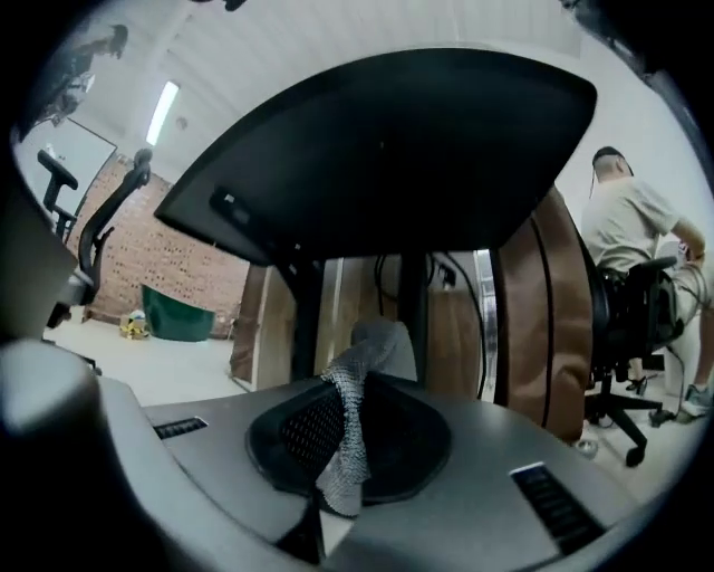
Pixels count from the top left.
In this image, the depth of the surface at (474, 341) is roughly 0.294 m.
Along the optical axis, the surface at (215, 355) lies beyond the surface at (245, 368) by 0.960 m.
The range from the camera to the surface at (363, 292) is 0.452 m.
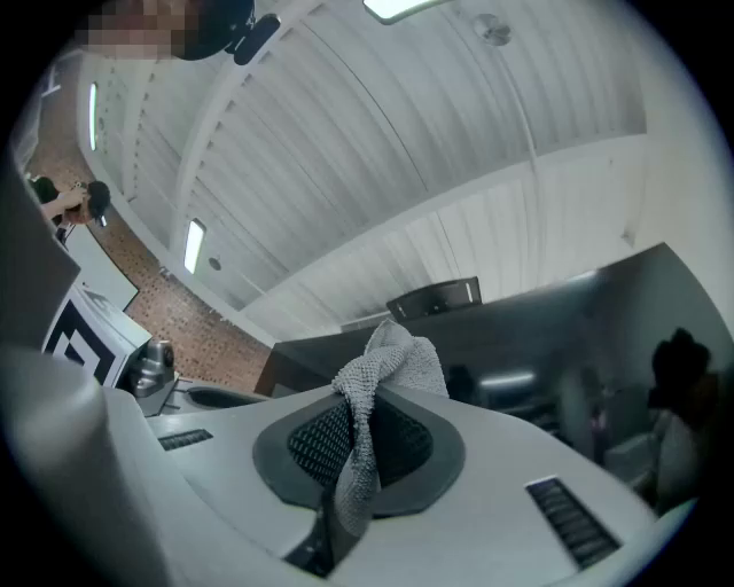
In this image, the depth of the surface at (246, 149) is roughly 1.211 m.
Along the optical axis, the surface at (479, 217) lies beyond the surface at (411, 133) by 0.338 m.
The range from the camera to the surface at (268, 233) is 1.899 m.
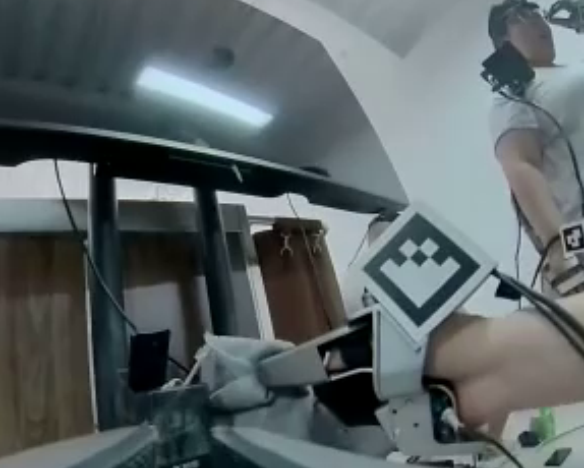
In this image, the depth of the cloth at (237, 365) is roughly 0.266 m.
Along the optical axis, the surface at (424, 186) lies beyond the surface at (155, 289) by 2.357 m.
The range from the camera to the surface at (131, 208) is 0.642 m.
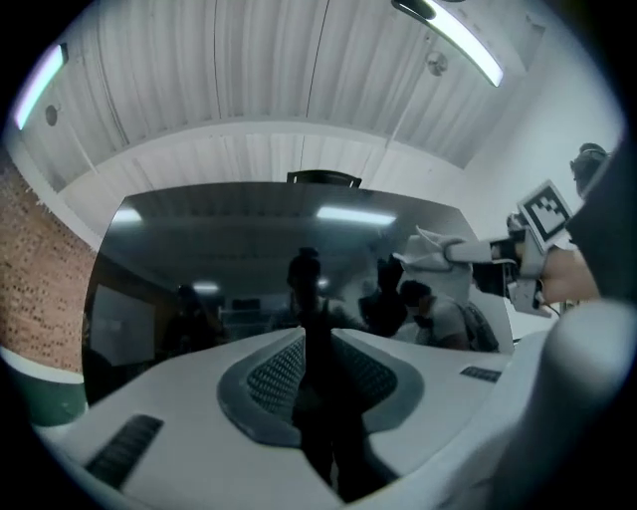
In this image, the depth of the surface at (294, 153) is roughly 1.606 m.
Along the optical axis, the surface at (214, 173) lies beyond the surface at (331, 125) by 0.293 m.
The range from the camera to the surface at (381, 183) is 2.179 m.
